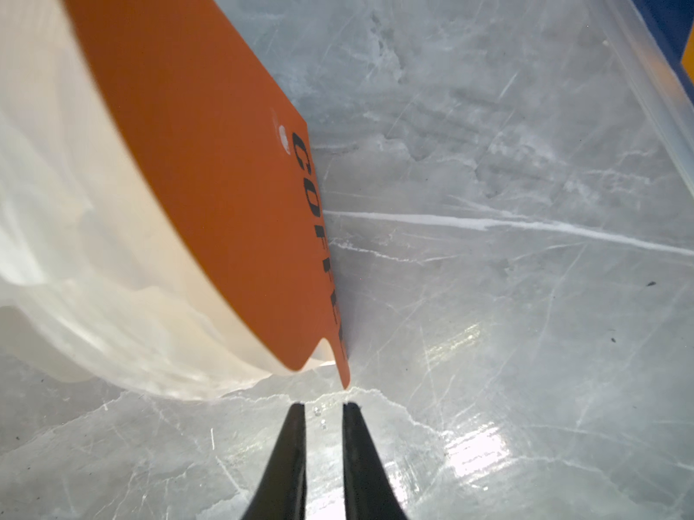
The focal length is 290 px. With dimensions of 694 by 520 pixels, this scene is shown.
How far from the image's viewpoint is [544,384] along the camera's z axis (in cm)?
15.8

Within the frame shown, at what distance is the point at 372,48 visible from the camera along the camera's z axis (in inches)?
6.13

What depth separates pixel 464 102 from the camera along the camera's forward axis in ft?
0.507

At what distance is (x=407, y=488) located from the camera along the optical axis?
16.4 cm

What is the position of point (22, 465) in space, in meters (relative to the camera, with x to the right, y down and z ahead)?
(-0.208, 0.124, 0.178)

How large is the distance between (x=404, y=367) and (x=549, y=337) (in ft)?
0.246

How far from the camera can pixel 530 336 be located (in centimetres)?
15.8

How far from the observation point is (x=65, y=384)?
0.570ft

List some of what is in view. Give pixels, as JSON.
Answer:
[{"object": "pack", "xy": [58, 202]}]

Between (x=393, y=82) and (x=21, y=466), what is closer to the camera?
(x=393, y=82)

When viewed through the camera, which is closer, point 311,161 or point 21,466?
point 311,161

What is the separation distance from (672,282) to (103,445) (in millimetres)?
324

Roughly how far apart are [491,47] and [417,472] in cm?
21.4

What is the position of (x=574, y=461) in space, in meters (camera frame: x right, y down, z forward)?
(0.115, 0.096, 0.159)

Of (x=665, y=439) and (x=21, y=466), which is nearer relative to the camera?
(x=665, y=439)

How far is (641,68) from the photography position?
15.0 centimetres

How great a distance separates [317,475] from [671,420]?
0.180m

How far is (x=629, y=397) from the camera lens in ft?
0.514
